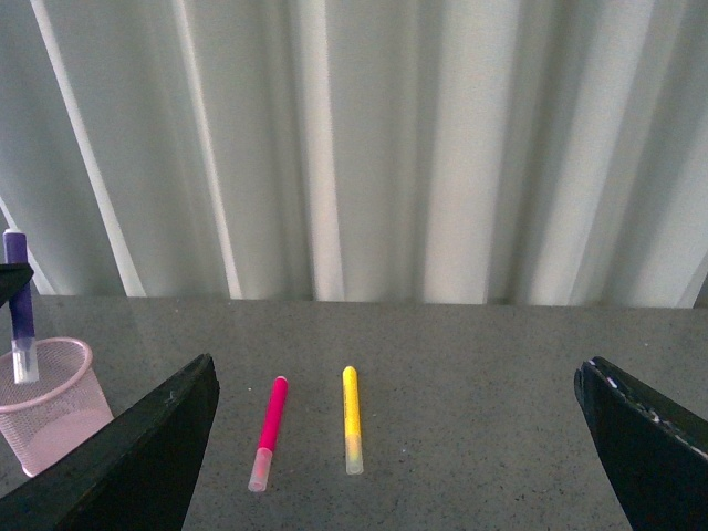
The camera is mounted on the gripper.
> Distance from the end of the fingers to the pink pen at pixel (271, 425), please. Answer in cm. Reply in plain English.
Measured from the fingertips, the pink pen at pixel (271, 425) is 37.6 cm away.
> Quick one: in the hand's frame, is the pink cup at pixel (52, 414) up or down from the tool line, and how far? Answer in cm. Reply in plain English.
For the arm to point straight at the pink cup at pixel (52, 414), its up/down shift in the gripper's own frame is 21.8 cm down.
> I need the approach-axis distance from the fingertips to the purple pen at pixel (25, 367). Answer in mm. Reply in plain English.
To be level with the purple pen at pixel (25, 367), the gripper must still advance 157 mm.
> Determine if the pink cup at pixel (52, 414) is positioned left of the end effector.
yes
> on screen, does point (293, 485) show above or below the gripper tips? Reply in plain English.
In the image, point (293, 485) is below the gripper tips.
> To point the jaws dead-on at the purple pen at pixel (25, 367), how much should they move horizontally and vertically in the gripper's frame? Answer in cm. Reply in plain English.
The in-plane displacement from the gripper axis to the purple pen at pixel (25, 367) amounts to 24.2 cm to the left and 14.5 cm down.
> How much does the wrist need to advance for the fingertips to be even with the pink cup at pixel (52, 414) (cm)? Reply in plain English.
To be level with the pink cup at pixel (52, 414), the gripper must still advance 18.0 cm.
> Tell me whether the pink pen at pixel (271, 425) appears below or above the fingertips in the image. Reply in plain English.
The pink pen at pixel (271, 425) appears below the fingertips in the image.
